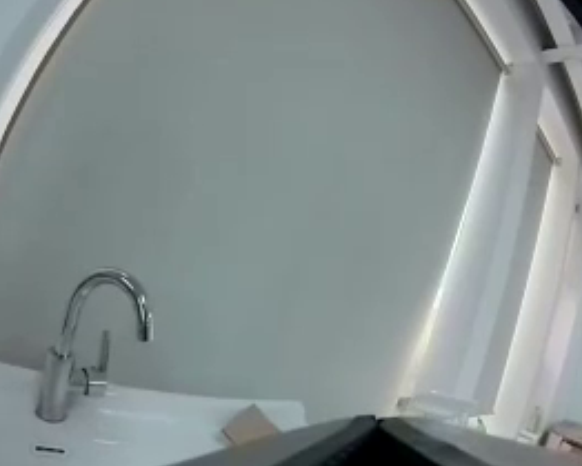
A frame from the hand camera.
Is the point at <216, 16> nearer the camera than the point at <476, 27>, or is it the reverse? the point at <216, 16>
Give me the range from the camera to the point at <118, 422>. ~51.7 cm
What distance is the point at <540, 416> from the camera at? ~210.4 cm
What's the distance between the point at <118, 422> and the point at <332, 285>? ~71.0 cm
What is the distance between the camera and the point at <332, 285>? ~105.8 cm
Could you estimate how far the point at <518, 369> is from the camera? ~187.1 cm
